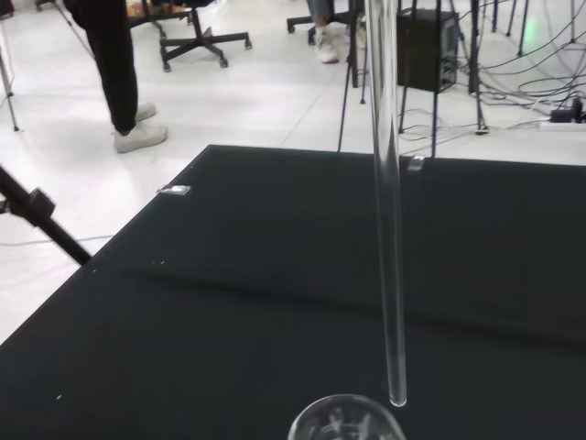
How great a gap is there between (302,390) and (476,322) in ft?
0.585

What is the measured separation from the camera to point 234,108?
9.812 ft

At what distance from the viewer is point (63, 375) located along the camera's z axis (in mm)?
529

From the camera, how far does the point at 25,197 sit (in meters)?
0.646

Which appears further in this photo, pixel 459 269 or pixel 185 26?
pixel 185 26

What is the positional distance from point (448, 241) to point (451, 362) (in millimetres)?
181

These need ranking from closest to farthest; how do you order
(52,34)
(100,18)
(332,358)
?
(332,358), (100,18), (52,34)

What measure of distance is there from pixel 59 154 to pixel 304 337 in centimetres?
252.4

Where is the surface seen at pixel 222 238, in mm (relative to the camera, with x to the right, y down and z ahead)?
(-90, 22, 689)

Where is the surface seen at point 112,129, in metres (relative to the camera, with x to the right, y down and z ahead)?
(-0.951, -0.473, 2.916)

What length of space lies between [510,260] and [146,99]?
2.943 metres

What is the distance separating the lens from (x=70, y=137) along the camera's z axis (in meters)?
2.881

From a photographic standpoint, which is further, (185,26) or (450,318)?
(185,26)

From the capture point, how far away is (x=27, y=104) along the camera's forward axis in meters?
3.366

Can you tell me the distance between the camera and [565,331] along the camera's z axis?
1.674ft

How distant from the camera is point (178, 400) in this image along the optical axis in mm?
491

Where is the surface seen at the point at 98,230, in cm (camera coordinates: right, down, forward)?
(-74.5, 3.7, 212.4)

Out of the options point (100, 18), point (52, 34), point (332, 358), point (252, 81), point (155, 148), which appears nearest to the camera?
point (332, 358)

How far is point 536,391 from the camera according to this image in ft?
1.509

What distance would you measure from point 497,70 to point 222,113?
154.1 cm

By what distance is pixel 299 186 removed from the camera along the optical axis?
0.779 metres

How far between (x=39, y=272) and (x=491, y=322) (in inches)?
65.78

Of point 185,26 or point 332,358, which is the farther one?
point 185,26
